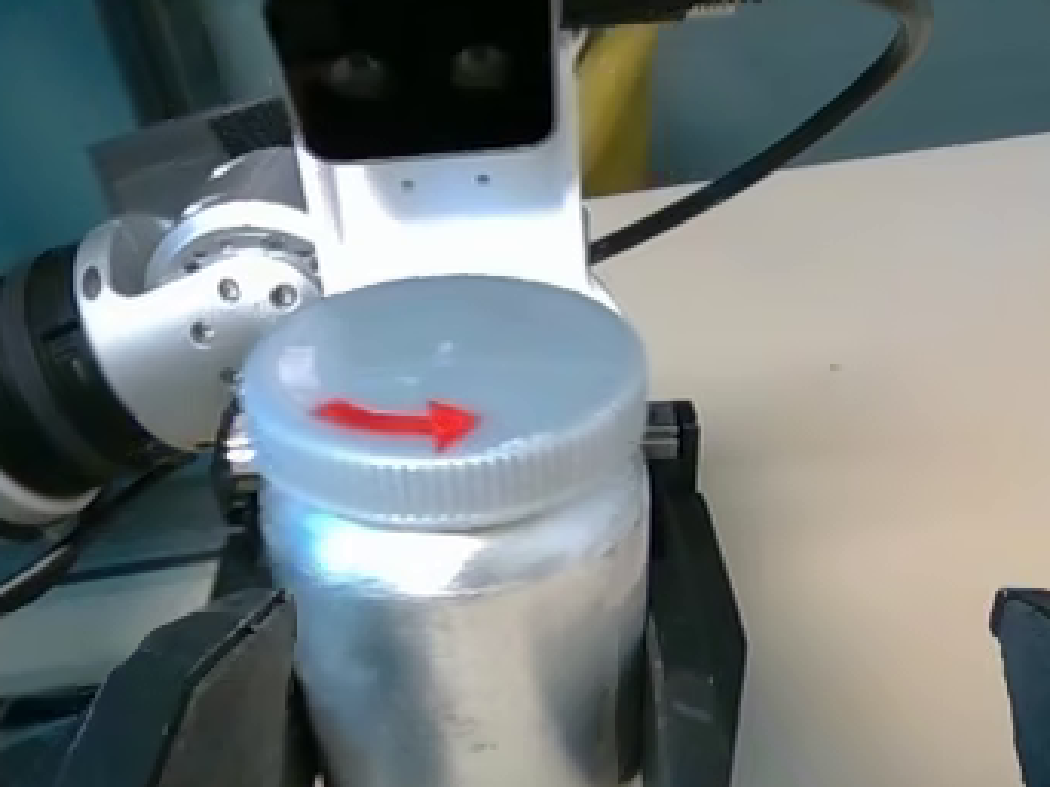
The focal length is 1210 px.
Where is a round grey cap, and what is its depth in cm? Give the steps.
Pixel: (427, 402)
Endpoints: (243, 402), (644, 402)
Span in pixels = 644 - 243 = 401 px
Actual span ≈ 4.9 cm
Distance = focal length * actual span / span in pixels = 1210 * 4.9 / 401 = 14.8 cm
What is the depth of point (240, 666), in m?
0.109
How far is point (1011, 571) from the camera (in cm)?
40.0
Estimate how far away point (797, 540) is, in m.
0.430
